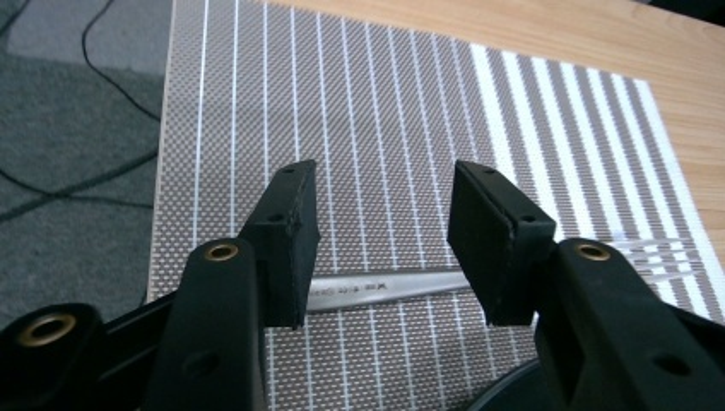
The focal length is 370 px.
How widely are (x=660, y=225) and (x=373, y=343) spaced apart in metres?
0.19

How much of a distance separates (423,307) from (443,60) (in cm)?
13.1

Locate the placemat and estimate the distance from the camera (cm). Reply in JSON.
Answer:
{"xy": [385, 129], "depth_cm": 17.5}

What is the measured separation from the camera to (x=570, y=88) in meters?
0.23

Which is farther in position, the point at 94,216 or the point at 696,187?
the point at 94,216

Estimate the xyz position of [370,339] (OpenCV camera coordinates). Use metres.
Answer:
(0.003, 0.051, 0.141)

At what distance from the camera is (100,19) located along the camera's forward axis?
820 millimetres

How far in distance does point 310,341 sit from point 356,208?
0.183 feet

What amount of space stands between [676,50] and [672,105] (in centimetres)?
6.3

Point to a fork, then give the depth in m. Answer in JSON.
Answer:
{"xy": [402, 285], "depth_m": 0.151}

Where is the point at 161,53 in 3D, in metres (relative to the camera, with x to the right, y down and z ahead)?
(-0.459, -0.347, 0.841)

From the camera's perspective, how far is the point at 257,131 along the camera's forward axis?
0.15m

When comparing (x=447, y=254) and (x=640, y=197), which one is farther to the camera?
(x=640, y=197)

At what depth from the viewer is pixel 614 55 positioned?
26.0cm

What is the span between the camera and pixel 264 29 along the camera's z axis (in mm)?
171

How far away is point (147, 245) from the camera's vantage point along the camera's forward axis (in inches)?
27.96

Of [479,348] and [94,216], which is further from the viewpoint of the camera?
[94,216]

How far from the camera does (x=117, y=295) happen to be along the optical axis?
2.195 feet

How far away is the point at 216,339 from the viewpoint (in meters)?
0.05
